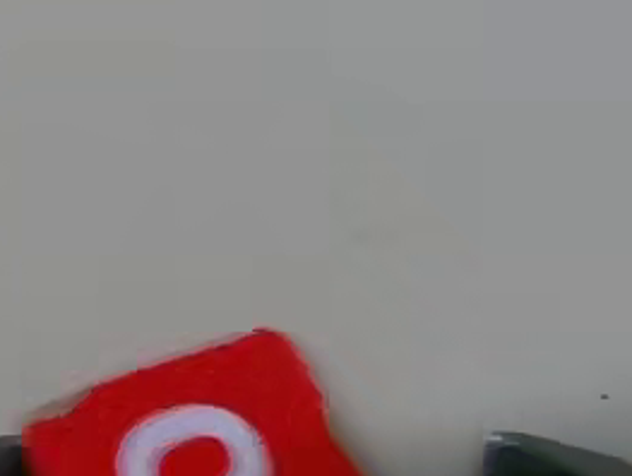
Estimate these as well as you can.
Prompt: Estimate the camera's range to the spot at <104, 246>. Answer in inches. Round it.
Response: 5 in

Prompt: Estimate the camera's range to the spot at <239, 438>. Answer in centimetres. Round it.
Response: 9 cm

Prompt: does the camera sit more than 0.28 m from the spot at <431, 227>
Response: Nope

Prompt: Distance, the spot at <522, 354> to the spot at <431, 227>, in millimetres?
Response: 20 mm

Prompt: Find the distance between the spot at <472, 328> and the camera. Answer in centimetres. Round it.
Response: 11 cm

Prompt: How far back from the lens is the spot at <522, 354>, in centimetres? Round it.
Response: 11 cm

